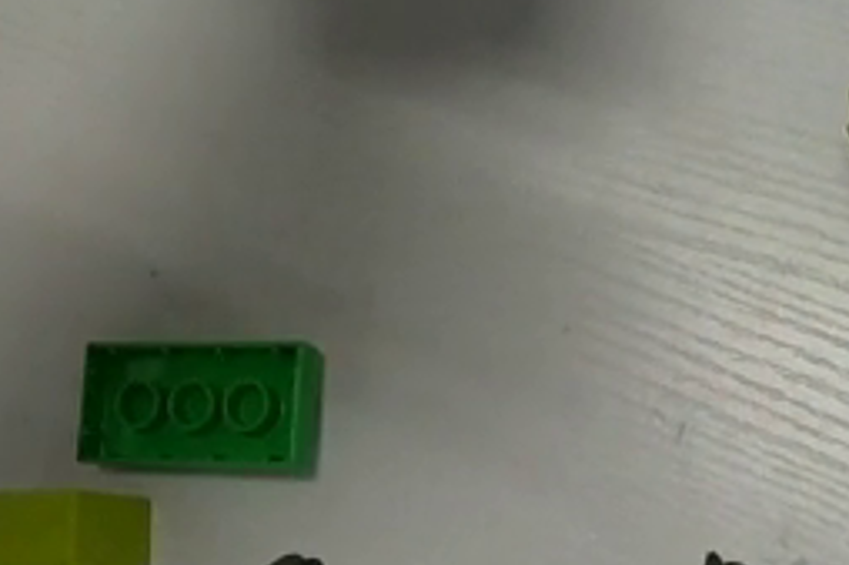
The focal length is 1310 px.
The segment joining the yellow-green lego at (5, 536) and the green lego at (168, 409) has a length of 2 inches.
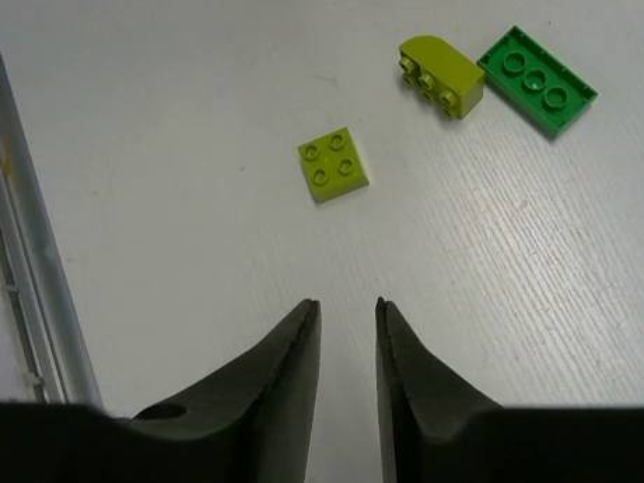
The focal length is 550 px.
The segment joining the green lego at (532, 80) and the yellow-green lego at (448, 77) has a length of 2 inches.
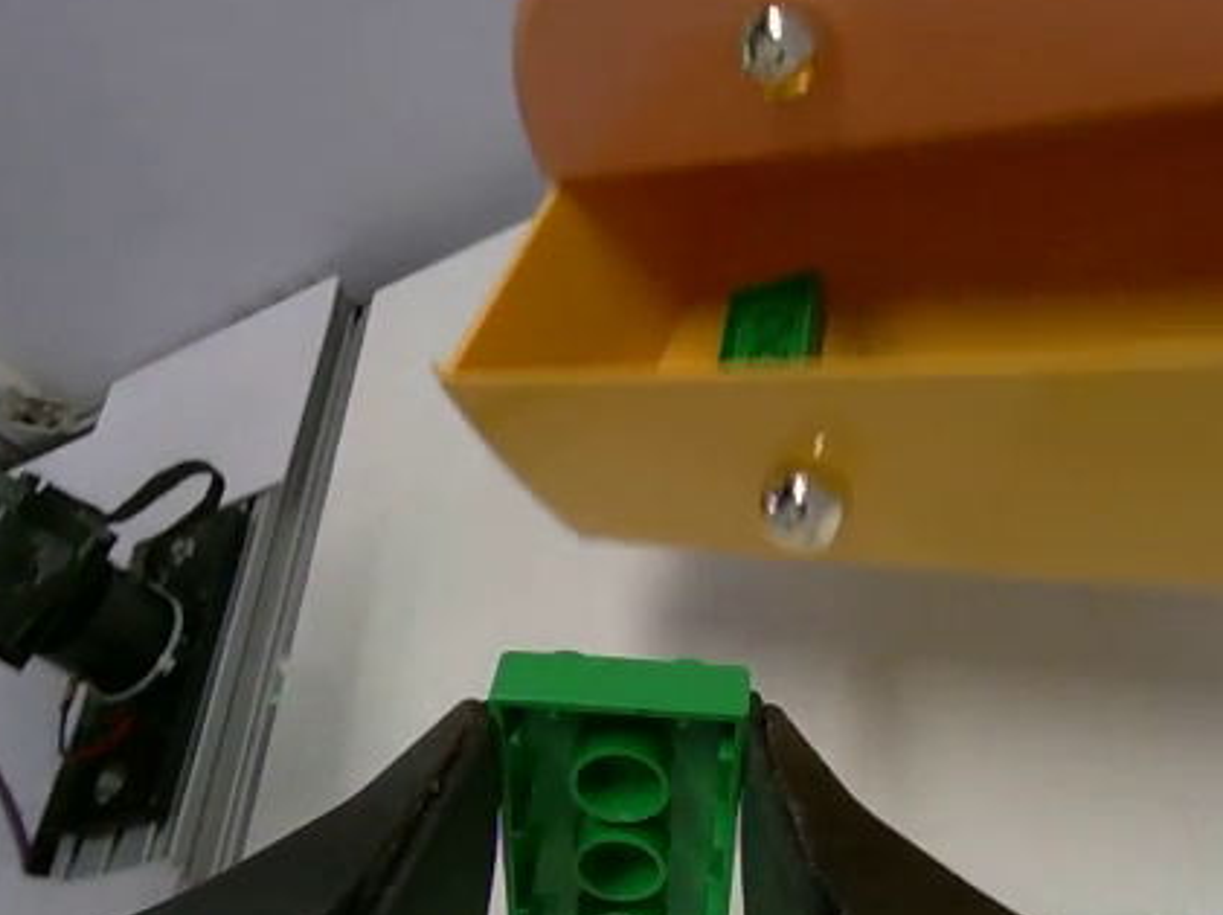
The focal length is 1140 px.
The segment joining the shiny knob at (803, 512) and the dark green lego at (623, 750) has a length of 6 inches.
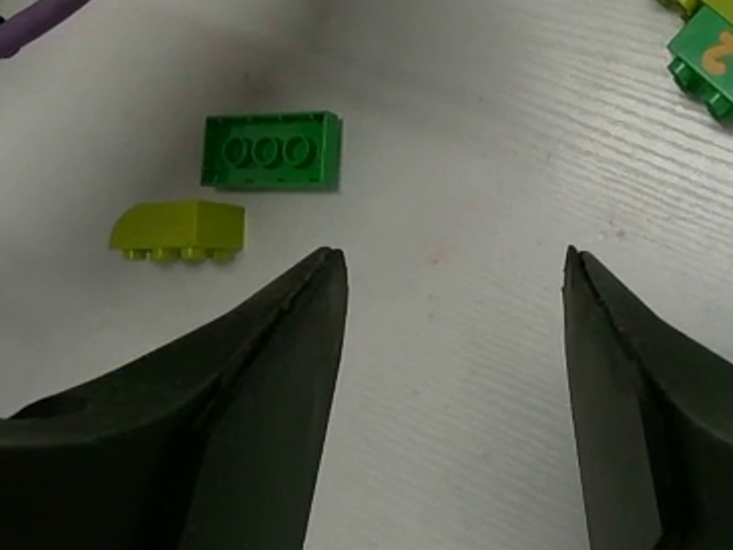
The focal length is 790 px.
The segment joining the green lego at (260, 151) and the yellow-green lego at (175, 229) has a length of 2 inches.
